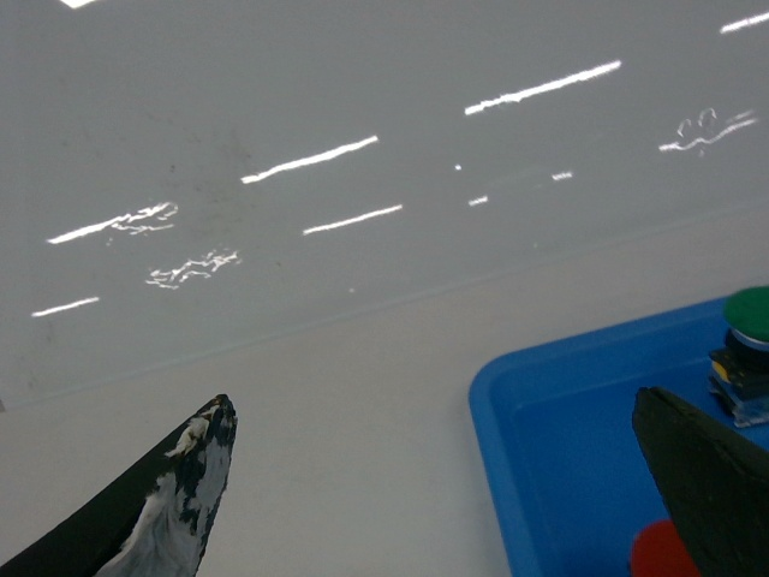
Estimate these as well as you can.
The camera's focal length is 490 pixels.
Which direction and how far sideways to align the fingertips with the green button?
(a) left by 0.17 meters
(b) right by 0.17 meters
(b) right by 0.17 meters
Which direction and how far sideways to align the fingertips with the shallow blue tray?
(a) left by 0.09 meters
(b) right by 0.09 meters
(b) right by 0.09 meters
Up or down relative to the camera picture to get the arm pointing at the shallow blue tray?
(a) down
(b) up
(a) down
